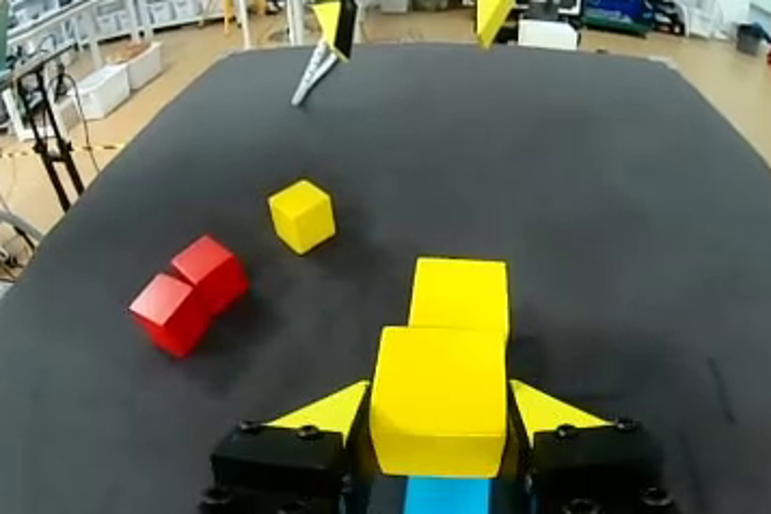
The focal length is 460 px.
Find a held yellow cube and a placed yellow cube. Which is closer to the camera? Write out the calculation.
Held yellow cube: at (437, 400), depth ≈ 9.5 cm
Placed yellow cube: at (458, 294), depth ≈ 14.3 cm
Compare the depths: 9.5 < 14.3
Closer: held yellow cube
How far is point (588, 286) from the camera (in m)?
0.267
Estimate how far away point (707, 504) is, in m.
0.156
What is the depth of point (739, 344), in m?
0.228
